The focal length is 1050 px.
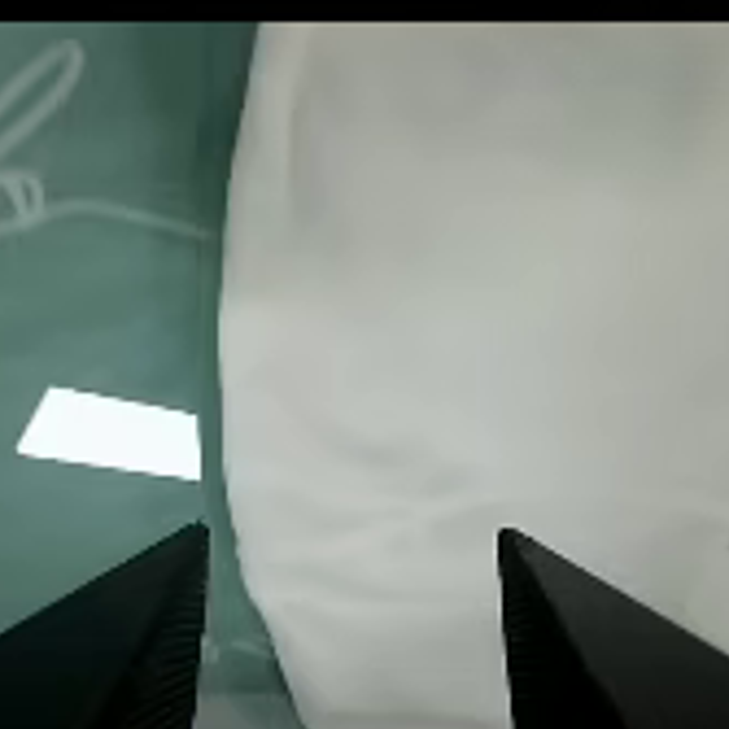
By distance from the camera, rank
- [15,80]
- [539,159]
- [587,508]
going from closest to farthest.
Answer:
[15,80] < [539,159] < [587,508]

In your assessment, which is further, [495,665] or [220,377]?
[495,665]

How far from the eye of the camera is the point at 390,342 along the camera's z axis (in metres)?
0.254

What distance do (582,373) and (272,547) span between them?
0.100 metres

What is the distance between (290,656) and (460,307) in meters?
0.121

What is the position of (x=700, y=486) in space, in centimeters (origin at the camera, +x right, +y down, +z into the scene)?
(11.9, 4.3, 37.0)

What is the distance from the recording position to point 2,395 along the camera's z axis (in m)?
0.210

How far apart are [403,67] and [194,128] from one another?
45 millimetres

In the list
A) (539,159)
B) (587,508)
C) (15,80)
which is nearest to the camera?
(15,80)

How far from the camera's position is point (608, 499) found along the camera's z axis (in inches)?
13.58

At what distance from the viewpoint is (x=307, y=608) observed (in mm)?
299

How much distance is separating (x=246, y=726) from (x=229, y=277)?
0.528 feet

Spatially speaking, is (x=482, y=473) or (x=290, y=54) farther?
(x=482, y=473)

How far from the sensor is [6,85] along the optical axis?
17.9 centimetres

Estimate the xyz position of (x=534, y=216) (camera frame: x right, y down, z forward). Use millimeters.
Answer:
(41, -36, 253)

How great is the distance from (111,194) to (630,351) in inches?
6.49

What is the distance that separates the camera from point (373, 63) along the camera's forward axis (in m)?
0.209

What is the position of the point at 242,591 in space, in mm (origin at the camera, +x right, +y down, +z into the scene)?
(-33, 61, 281)

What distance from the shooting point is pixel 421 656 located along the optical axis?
34.3 centimetres

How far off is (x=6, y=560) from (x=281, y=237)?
95mm

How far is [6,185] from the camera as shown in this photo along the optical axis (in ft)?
0.616

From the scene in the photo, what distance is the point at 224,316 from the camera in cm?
22.6
